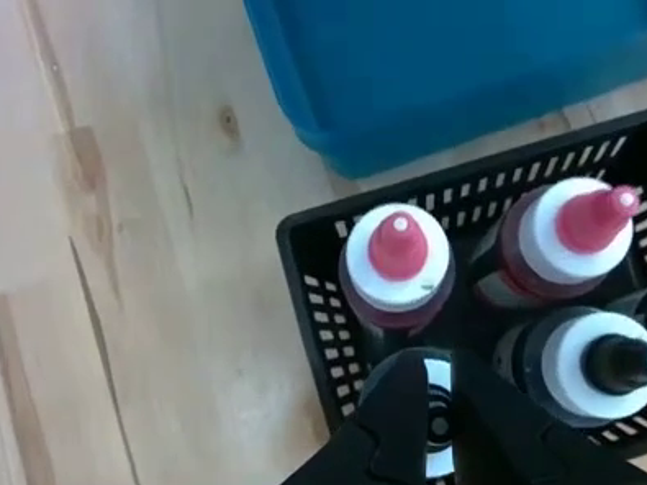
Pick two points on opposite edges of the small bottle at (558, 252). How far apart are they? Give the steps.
Physical size ≈ 3.1 cm
Edge pixels: (539, 190), (572, 296)
Size in pixels = √((572 - 539)² + (296 - 190)²) = 111 px
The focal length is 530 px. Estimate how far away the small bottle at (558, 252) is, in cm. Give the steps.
Depth = focal length · physical size / size in pixels = 530 · 3.1 / 111 = 14.8 cm
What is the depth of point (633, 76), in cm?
23.5
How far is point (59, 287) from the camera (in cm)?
23.6
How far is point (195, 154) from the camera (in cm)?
24.5
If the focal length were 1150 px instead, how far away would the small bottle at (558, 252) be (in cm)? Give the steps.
Depth = focal length · physical size / size in pixels = 1150 · 3.1 / 111 = 32.1 cm
